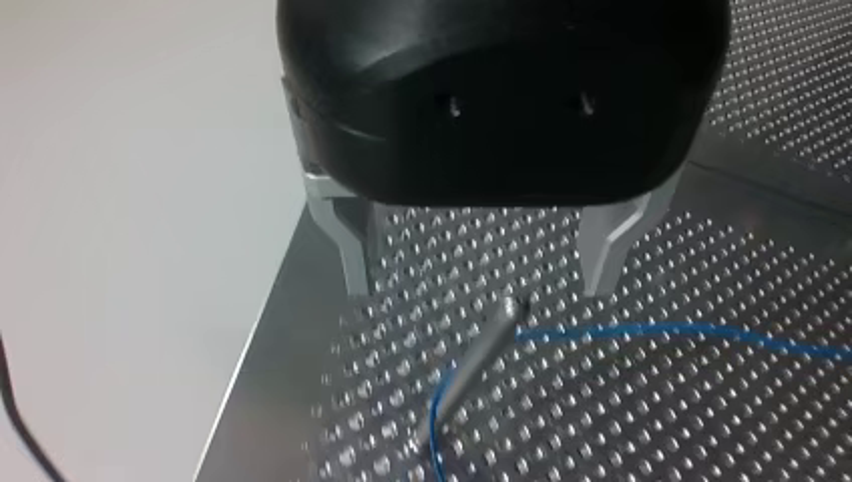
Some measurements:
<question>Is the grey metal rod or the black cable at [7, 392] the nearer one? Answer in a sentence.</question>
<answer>The grey metal rod is nearer.</answer>
